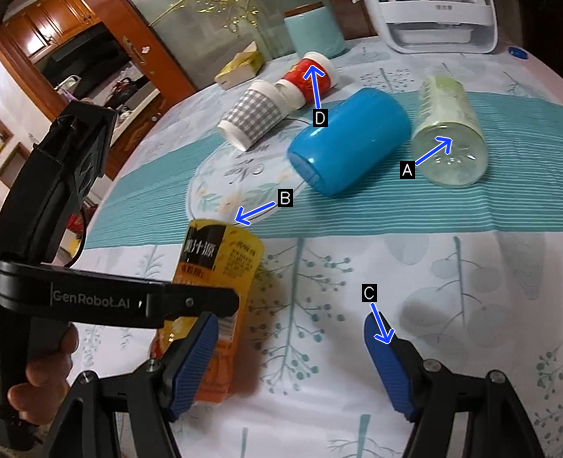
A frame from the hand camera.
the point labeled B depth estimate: 263 millimeters
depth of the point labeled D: 304 millimeters
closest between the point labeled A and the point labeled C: the point labeled C
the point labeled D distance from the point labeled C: 355 millimeters
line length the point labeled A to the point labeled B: 216 millimeters
